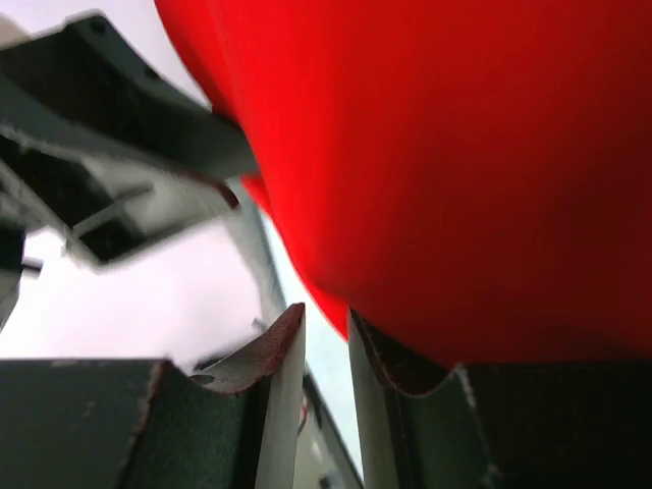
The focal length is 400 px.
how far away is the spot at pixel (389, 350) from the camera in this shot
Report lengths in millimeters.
roughly 99 mm

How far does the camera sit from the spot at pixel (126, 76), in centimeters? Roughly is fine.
roughly 20 cm

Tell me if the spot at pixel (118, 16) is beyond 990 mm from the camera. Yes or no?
no

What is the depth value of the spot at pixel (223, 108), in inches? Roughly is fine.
roughly 8 in

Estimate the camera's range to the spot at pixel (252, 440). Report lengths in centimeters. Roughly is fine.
roughly 7 cm

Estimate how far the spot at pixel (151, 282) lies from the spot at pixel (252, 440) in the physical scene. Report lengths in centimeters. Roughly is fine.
roughly 82 cm

